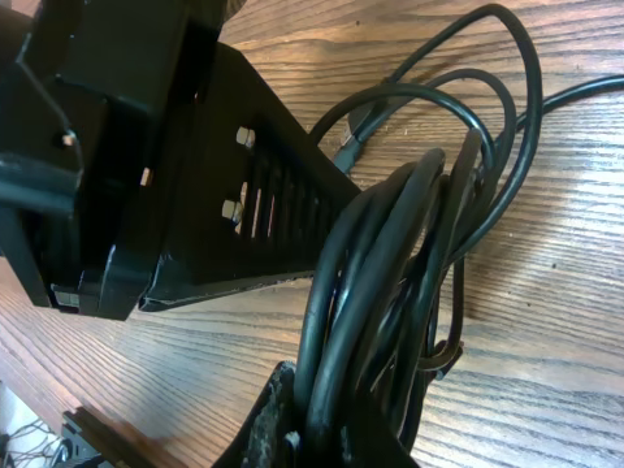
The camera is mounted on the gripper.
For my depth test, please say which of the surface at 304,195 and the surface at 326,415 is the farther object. Between the surface at 304,195 and the surface at 326,415, the more distant from the lens is the surface at 304,195.
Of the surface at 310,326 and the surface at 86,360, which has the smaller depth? Depth-wise, of the surface at 310,326 and the surface at 86,360, the nearer is the surface at 310,326.
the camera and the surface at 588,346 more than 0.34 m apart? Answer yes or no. No
